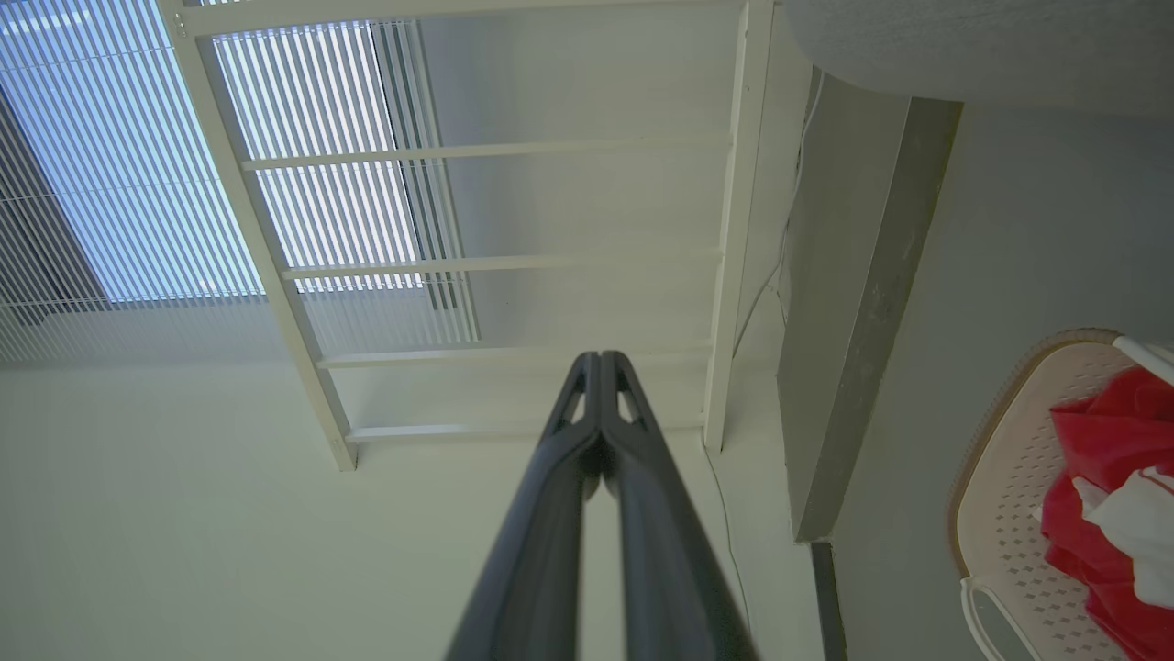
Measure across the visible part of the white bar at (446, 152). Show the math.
Physical size ≈ 82.4 cm
Edge pixels: (242, 162), (730, 139)
Apparent size = √((730 − 242)² + (162 − 139)²) = 489 px
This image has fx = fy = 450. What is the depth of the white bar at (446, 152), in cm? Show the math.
Depth = focal length × physical size ÷ apparent size = 450 × 82.4 ÷ 489 = 75.8 cm
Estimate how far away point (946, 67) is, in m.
0.221
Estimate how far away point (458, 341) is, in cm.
116.6
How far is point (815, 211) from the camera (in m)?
0.826
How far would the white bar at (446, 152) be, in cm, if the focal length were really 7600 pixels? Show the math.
Depth = focal length × physical size ÷ apparent size = 7600 × 82.4 ÷ 489 = 1280.7 cm
